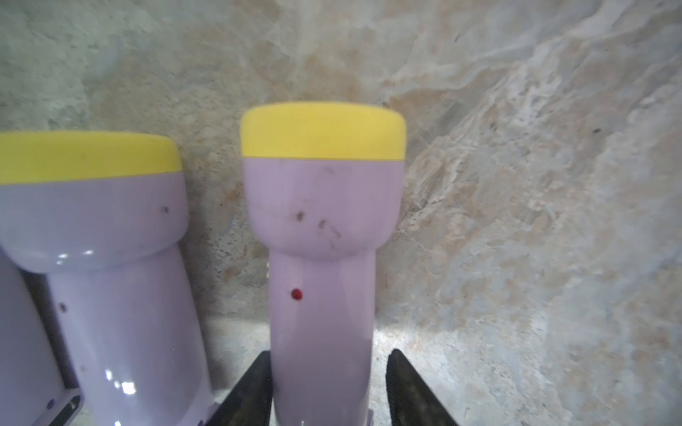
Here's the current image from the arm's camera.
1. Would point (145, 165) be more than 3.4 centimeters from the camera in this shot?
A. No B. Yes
B
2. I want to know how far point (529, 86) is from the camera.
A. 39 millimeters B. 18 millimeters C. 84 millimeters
C
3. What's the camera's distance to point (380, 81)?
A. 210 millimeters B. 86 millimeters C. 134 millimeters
B
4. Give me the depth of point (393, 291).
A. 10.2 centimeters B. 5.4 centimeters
A
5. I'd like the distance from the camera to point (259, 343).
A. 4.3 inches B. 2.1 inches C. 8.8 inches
A
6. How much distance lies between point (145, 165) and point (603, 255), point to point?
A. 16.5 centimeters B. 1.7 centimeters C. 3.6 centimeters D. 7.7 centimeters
A
